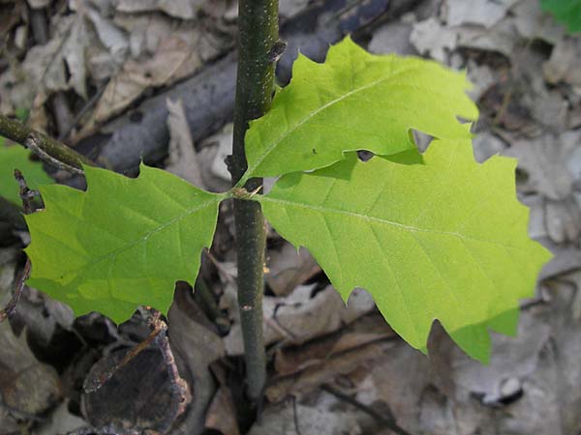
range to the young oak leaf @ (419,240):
32 centimetres
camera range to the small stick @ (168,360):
38 centimetres
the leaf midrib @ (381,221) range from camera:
32 centimetres
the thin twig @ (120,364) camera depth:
37 centimetres
